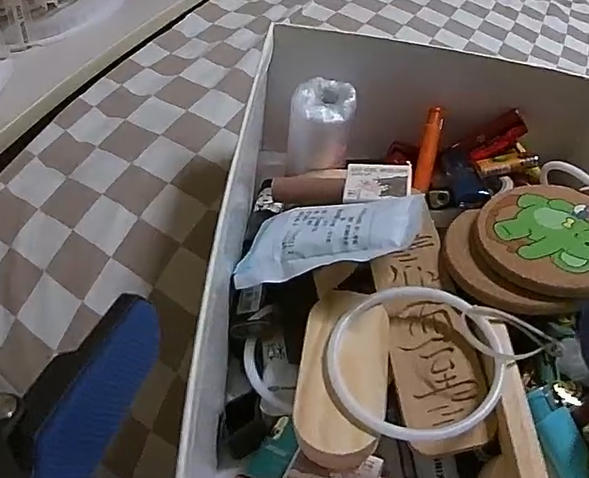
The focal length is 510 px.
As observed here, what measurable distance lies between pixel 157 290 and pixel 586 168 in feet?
1.09

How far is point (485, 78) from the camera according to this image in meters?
0.34

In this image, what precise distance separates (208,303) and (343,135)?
7.19 inches

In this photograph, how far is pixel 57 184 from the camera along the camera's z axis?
363mm

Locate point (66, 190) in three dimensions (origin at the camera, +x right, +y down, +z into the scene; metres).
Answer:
(-0.176, -0.031, 0.361)

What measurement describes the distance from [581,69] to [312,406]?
1.959 feet

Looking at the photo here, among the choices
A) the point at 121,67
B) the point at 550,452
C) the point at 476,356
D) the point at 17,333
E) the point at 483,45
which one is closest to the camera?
the point at 550,452

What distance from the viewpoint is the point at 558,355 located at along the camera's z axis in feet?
0.76

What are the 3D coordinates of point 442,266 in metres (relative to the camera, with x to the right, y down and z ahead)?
(0.082, 0.016, 0.275)

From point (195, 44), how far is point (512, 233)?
38.6 centimetres

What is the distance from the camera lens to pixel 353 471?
0.21 m

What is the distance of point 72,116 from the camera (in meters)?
0.41

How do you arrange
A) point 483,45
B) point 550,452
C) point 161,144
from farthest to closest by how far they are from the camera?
point 483,45 > point 161,144 > point 550,452

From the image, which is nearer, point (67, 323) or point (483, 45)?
point (67, 323)

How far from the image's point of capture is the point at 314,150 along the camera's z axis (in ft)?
1.11

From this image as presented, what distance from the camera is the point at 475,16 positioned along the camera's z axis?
62.2cm

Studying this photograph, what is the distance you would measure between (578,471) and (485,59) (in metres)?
0.28

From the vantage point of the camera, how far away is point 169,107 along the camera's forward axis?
1.408 ft

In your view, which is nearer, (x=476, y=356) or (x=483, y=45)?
(x=476, y=356)

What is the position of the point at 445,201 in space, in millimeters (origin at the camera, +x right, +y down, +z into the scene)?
(95, -22, 312)

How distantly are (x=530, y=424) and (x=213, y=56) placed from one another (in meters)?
0.44

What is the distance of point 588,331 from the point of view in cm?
9.9

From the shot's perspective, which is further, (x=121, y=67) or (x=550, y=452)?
(x=121, y=67)
